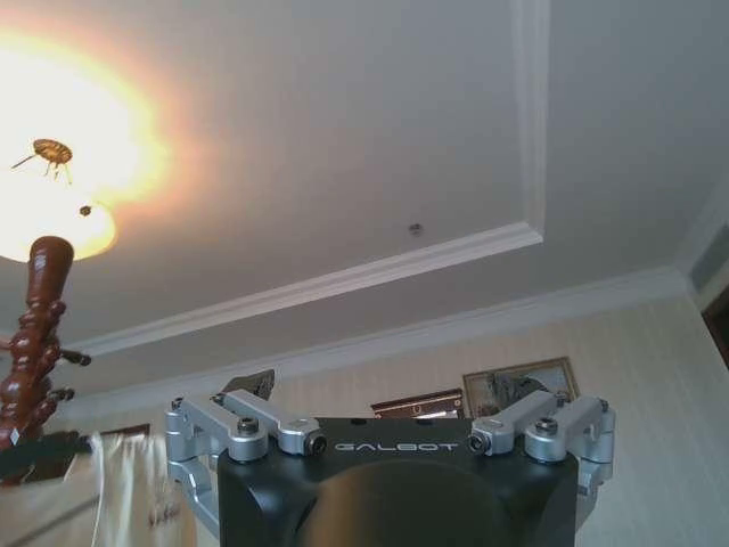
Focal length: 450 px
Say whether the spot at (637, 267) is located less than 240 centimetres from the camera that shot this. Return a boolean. false
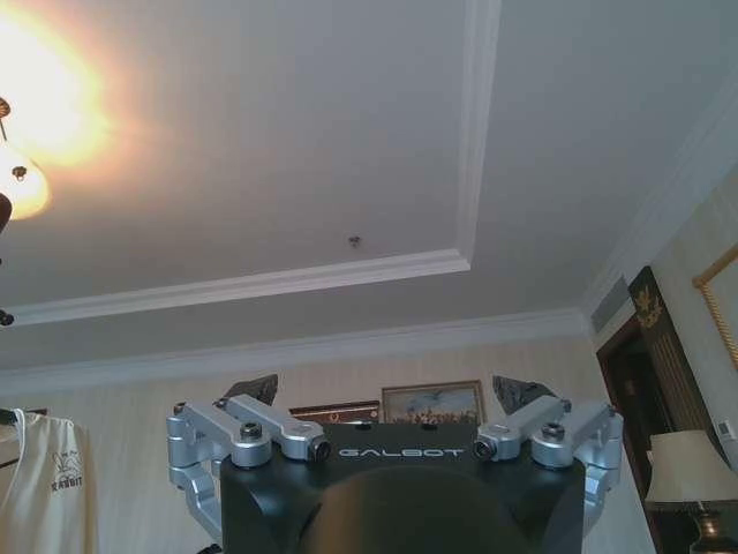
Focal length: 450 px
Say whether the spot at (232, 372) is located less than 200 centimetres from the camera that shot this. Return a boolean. false
